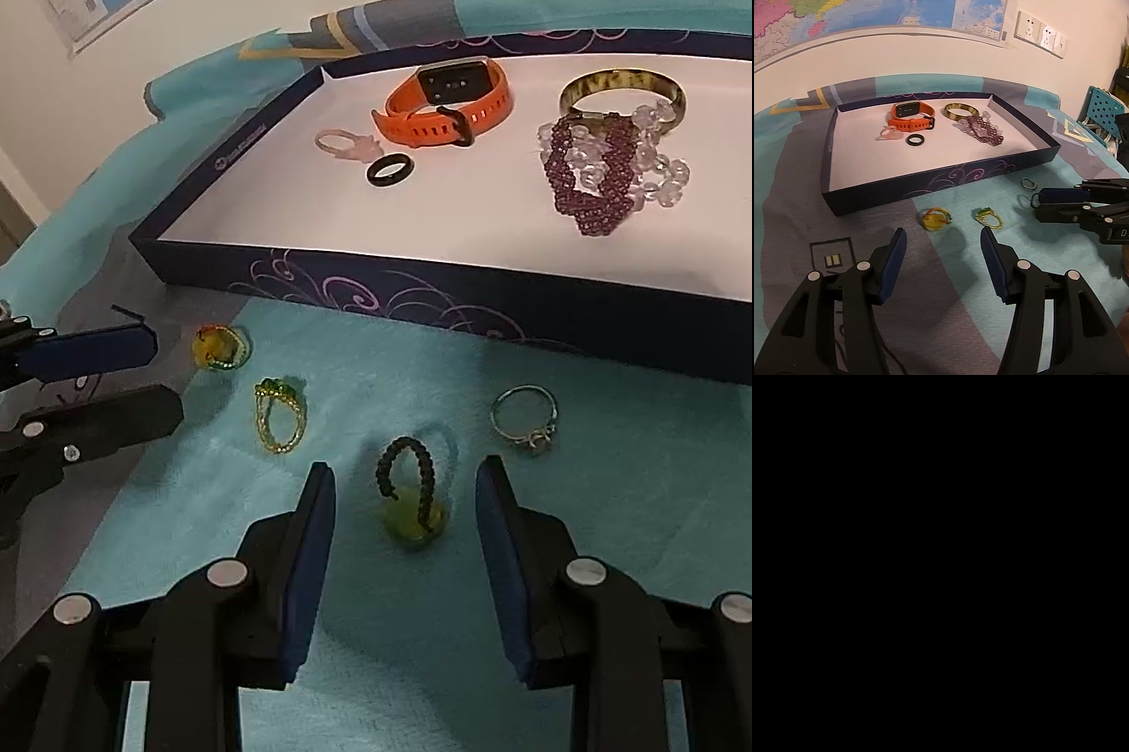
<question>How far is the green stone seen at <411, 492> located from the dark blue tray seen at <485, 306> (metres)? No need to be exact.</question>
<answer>About 0.06 m</answer>
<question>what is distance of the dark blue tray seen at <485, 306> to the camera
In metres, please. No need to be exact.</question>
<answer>About 0.14 m</answer>
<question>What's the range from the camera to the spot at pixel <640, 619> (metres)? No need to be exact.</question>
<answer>About 0.06 m</answer>
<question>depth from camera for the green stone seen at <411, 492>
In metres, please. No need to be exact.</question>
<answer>About 0.13 m</answer>
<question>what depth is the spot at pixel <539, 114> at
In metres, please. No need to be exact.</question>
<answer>About 0.22 m</answer>
